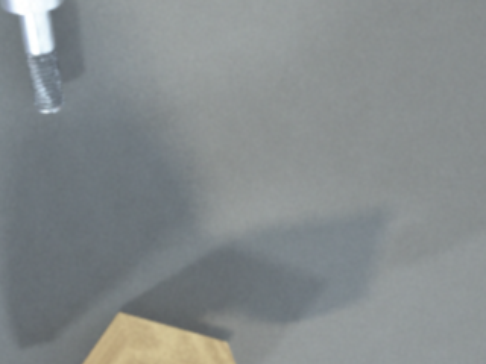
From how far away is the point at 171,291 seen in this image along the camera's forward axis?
0.498 ft

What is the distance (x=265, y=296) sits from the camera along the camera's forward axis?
0.530 feet

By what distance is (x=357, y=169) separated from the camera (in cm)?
14.8

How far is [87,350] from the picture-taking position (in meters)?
0.15

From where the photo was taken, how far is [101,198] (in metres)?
0.13

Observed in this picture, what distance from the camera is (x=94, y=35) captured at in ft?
0.37

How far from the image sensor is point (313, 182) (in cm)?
14.7

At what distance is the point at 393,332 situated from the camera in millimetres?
184

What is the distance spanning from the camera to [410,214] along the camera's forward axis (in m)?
0.16
